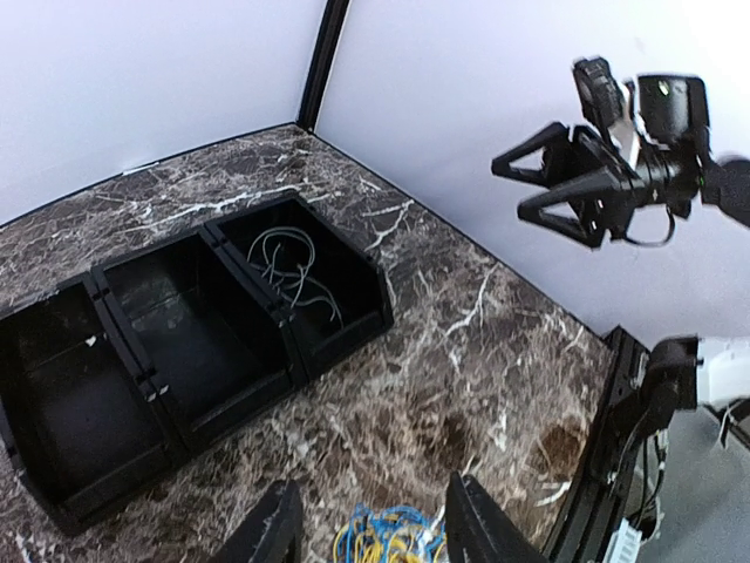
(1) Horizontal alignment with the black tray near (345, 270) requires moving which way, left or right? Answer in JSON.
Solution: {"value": "left"}
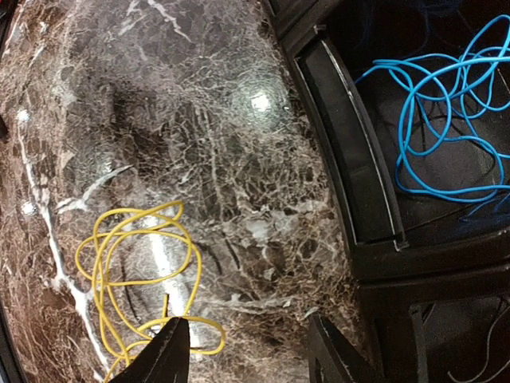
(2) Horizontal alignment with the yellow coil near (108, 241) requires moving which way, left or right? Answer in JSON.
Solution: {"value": "left"}
